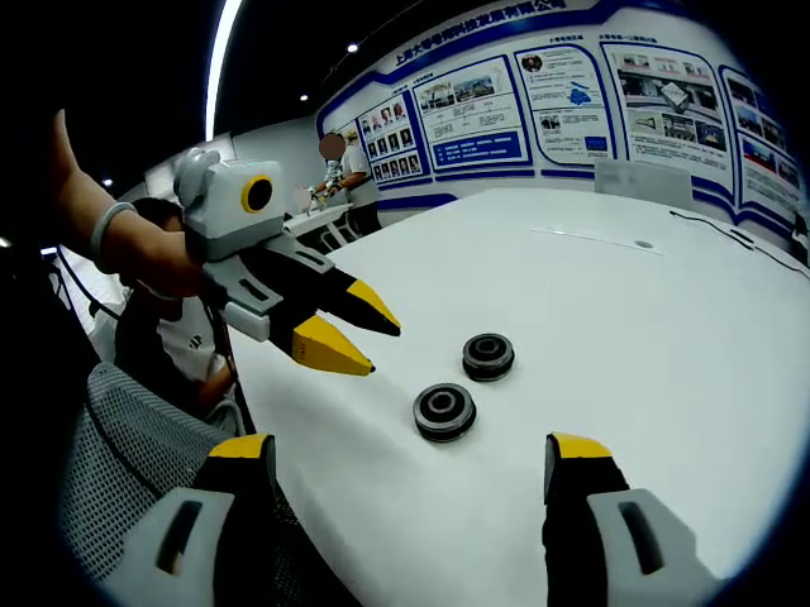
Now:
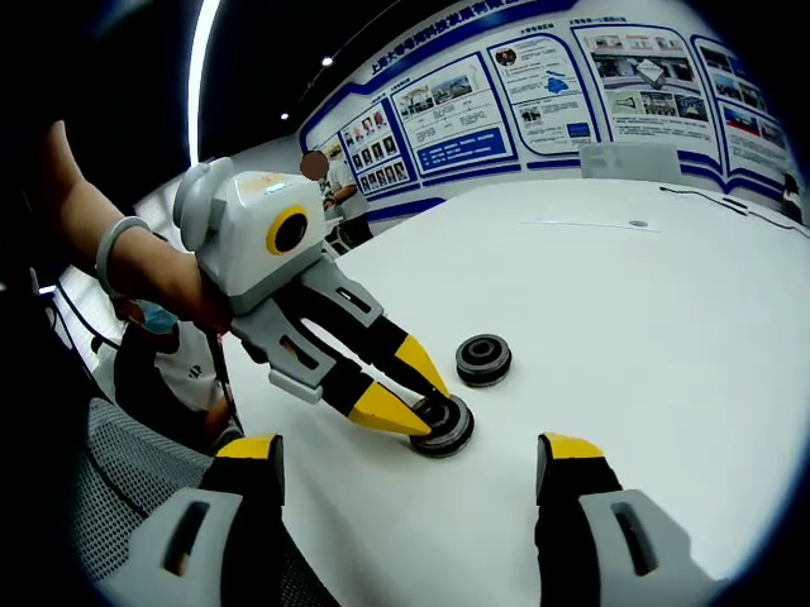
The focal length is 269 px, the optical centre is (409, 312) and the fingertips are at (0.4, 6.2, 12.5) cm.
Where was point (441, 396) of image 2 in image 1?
[448, 386]
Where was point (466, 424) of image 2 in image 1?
[470, 414]
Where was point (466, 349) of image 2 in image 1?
[473, 345]
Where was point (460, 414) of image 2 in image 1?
[464, 403]
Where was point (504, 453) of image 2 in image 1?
[505, 444]
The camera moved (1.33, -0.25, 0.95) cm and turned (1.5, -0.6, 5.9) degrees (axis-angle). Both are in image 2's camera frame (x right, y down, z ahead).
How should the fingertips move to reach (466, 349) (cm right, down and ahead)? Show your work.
In image 1: (473, 345)
Lens distortion: small
With the camera's turn undone = (473, 345) rotated by (-1.5, 0.6, -5.9) degrees = (480, 345)
Disparity in x = 480 - 466 = 14 px
Pixels from centre = 480 - 409 = 71 px
Depth = (focal length · move right - pixels from centre · move ahead) / disparity = (269 · 1.33 - 71 · 0.95) / 14 = (357.77 - 67.45) / 14 = 290.32 / 14 = 20.7 cm
Right of the camera ≈ 4.4 cm
Down from the camera ≈ 3.0 cm
Offset = (right, down, depth) - fingertips = (4.4, 3.0, 20.7) - (0.4, 6.2, 12.5) = (4.0, -3.2, 8.2) cm
Between the fingers? no
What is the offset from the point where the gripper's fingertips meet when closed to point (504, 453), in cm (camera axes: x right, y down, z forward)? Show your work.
In image 1: (505, 444)
Lens distortion: large, but it has little effect on this depth
With the camera's turn undone = (505, 444) rotated by (-1.5, 0.6, -5.9) degrees = (523, 442)
Disparity in x = 523 - 504 = 19 px
Pixels from centre = 523 - 409 = 114 px
Depth = (focal length · move right - pixels from centre · move ahead) / disparity = (269 · 1.33 - 114 · 0.95) / 19 = (357.77 - 108.3) / 19 = 249.47 / 19 = 13.1 cm
Right of the camera ≈ 5.4 cm
Down from the camera ≈ 8.0 cm
Offset = (right, down, depth) - fingertips = (5.4, 8.0, 13.1) - (0.4, 6.2, 12.5) = (5.0, 1.8, 0.6) cm
Between the fingers? no
